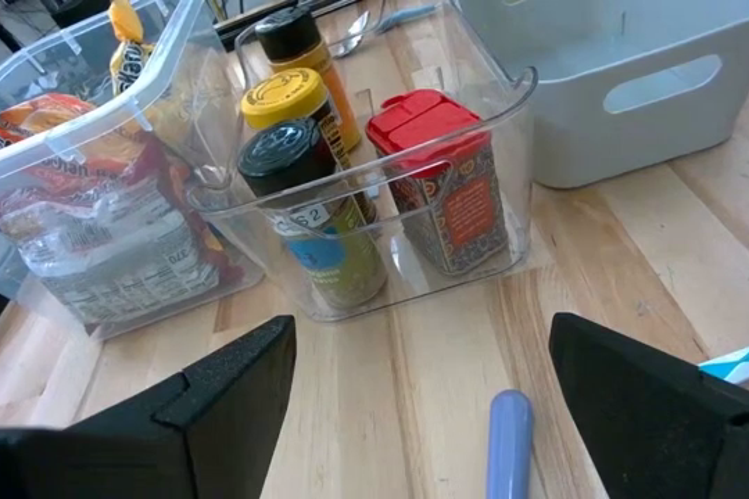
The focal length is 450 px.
Please report the up or down distance, in the wrist camera image, between the gripper's pointing line and the blue handle. [centimeters]
=> Offset is 8.7 cm down.
Test item: indicate whether the blue handle is located left or right of the gripper.
=> Right, I think.
What is the depth gap between the gripper fingertips and the blue handle, along the approach direction only? [centimeters]
=> Roughly 5.8 cm ahead of the tips.
